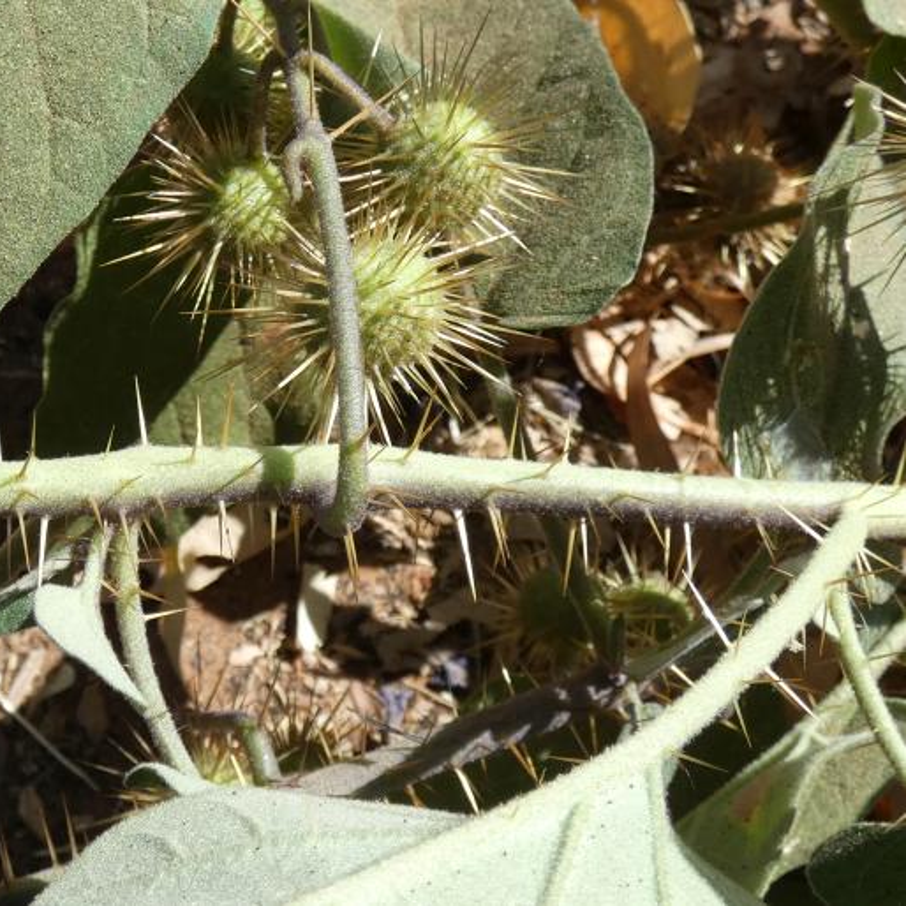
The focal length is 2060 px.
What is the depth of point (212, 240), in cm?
28.5
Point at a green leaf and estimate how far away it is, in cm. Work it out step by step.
Position in the image: (365, 834)
Endpoints: (85, 855), (746, 898)
Span in the image = sqrt((746 - 85)^2 + (898 - 855)^2) = 662 px
Actual span: about 7.5 cm
Depth = focal length * actual span / span in the image = 2060 * 7.5 / 662 = 23.3 cm
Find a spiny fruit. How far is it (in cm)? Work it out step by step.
Position in the image: (388, 318)
Endpoints: (254, 318), (494, 319)
Span in the image = sqrt((494 - 254)^2 + (319 - 318)^2) = 240 px
Actual span: about 3.2 cm
Depth = focal length * actual span / span in the image = 2060 * 3.2 / 240 = 27.5 cm
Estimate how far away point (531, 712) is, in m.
0.30
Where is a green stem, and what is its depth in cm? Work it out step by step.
Position in the image: (628, 750)
Endpoints: (305, 898), (866, 533)
Span in the image = sqrt((866 - 305)^2 + (898 - 533)^2) = 669 px
Actual span: about 7.7 cm
Depth = focal length * actual span / span in the image = 2060 * 7.7 / 669 = 23.7 cm
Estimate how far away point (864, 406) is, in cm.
30.0
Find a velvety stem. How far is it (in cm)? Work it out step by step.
Position in the image: (143, 654)
Endpoints: (118, 531), (182, 772)
Span in the image = sqrt((182 - 118)^2 + (772 - 531)^2) = 249 px
Actual span: about 3.1 cm
Depth = focal length * actual span / span in the image = 2060 * 3.1 / 249 = 25.6 cm
